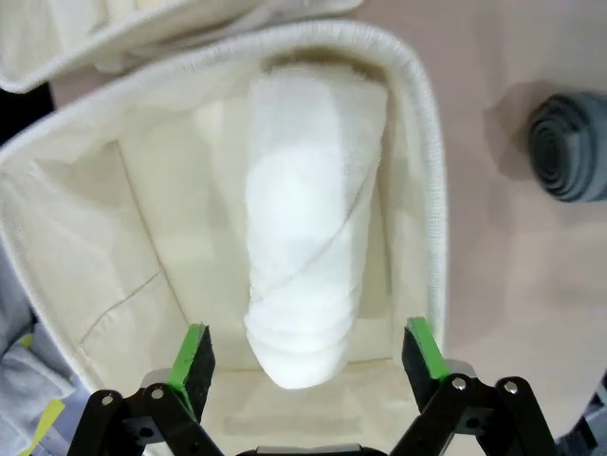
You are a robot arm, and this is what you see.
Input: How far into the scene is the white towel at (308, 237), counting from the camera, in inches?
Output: Depth: 7.4 in.
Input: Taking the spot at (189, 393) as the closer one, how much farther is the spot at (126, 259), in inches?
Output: Roughly 5.5 in farther from the camera.
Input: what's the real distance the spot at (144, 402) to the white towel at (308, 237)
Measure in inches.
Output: I get 4.8 in.
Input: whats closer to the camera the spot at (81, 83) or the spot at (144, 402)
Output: I'd say the spot at (144, 402).
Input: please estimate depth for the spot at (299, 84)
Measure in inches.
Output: Around 6.0 in.
